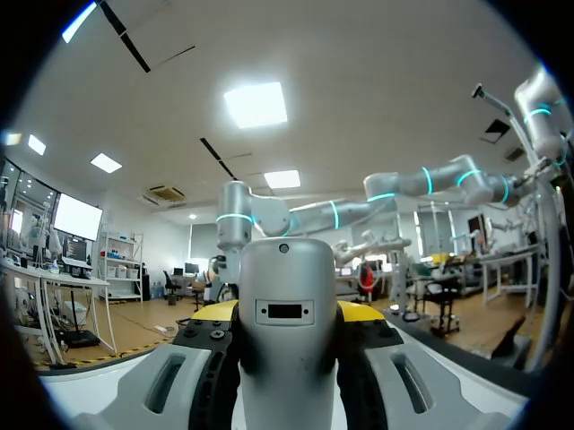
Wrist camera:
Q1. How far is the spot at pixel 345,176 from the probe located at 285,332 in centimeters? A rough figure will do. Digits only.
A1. 369

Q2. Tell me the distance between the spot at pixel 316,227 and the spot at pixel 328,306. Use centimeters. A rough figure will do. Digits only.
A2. 55

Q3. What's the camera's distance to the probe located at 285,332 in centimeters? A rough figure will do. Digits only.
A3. 7

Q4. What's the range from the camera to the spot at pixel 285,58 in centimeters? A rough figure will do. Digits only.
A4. 125

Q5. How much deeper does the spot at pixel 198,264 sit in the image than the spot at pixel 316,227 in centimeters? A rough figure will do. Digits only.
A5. 448

